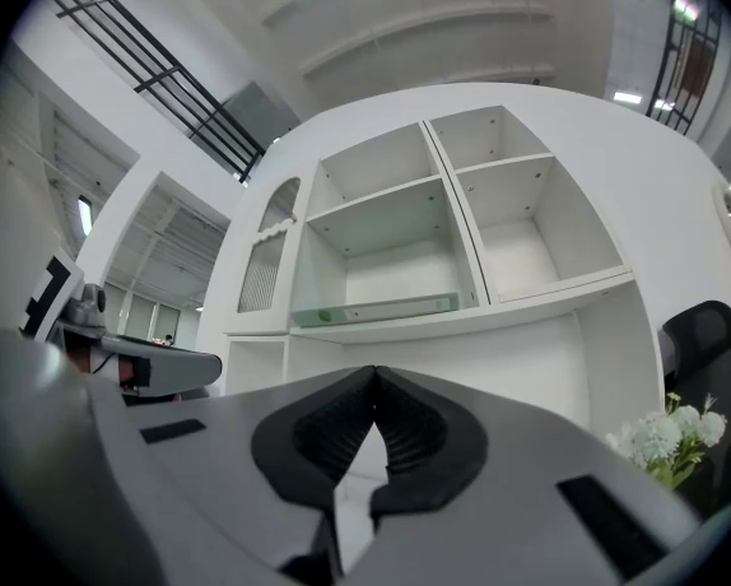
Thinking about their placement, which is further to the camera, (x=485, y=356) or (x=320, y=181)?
(x=320, y=181)

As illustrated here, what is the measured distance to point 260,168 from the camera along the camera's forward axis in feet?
5.89

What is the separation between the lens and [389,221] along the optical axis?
0.54m

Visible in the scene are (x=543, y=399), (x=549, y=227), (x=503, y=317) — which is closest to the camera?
(x=503, y=317)

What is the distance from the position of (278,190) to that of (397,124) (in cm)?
86.9

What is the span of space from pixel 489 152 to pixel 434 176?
428 millimetres

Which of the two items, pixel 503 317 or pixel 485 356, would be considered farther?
pixel 485 356

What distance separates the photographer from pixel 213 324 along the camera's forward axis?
42.05 inches

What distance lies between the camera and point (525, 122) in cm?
31.4

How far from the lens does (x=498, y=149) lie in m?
0.52

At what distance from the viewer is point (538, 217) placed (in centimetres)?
43.5

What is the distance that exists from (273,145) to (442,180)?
2770mm

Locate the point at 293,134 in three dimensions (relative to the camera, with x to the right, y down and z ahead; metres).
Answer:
(-0.896, -1.859, 1.801)

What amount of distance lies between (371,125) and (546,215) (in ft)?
4.15

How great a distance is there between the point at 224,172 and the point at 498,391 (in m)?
2.87

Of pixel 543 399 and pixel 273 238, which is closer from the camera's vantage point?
pixel 543 399

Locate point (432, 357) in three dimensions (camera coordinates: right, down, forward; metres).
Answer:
(0.186, 0.184, 0.513)

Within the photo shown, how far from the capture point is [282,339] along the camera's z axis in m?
0.43

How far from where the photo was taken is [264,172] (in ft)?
5.42

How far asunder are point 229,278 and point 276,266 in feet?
2.90

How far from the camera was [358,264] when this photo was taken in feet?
2.34

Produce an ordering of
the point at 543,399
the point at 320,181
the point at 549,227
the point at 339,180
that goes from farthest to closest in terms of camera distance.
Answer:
the point at 339,180
the point at 320,181
the point at 549,227
the point at 543,399

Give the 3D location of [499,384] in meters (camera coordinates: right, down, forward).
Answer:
(0.343, 0.245, 0.412)
